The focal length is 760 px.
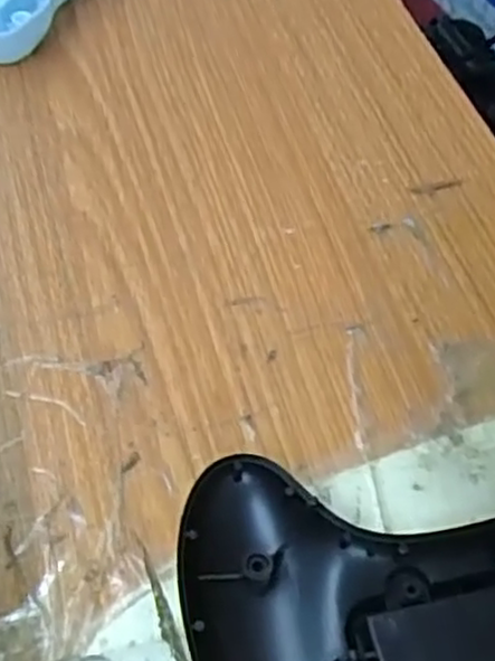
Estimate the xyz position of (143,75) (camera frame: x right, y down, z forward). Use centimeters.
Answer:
(-3.9, -9.6, 28.0)

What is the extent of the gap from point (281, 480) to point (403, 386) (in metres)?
0.05

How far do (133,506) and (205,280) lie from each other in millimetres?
73

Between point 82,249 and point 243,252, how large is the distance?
5.0cm

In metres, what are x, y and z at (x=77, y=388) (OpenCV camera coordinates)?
(-0.047, 0.016, 0.206)

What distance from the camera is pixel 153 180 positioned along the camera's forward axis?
0.821ft

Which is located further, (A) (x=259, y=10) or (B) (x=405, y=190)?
(A) (x=259, y=10)

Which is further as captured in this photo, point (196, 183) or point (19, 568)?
point (196, 183)

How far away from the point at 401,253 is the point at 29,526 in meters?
0.14

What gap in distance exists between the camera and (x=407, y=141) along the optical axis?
266 millimetres

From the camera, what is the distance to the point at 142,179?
0.25 m

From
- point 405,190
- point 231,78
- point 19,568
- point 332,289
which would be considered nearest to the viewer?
point 19,568

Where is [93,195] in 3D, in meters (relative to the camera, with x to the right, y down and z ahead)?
(-0.051, -0.044, 0.245)

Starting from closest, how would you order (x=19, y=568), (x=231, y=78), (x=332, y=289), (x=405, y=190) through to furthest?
1. (x=19, y=568)
2. (x=332, y=289)
3. (x=405, y=190)
4. (x=231, y=78)

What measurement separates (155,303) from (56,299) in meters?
0.03

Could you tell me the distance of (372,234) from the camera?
0.791 feet

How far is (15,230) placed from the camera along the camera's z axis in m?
0.24

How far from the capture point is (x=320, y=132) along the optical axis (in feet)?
0.88

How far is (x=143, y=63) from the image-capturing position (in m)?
0.28

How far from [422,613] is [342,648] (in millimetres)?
19

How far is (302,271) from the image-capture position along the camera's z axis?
0.23 m

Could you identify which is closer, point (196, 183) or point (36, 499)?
point (36, 499)

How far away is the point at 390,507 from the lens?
190 millimetres
